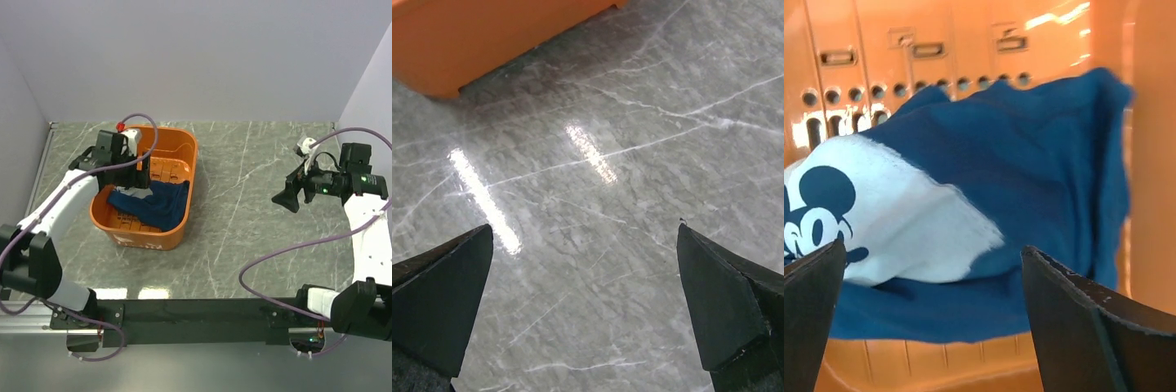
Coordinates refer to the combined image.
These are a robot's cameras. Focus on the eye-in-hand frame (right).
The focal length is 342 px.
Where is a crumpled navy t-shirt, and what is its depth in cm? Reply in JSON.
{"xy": [1025, 165], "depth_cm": 22.1}
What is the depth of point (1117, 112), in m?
0.214
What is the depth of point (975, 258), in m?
0.194
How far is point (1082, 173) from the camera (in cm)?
22.8
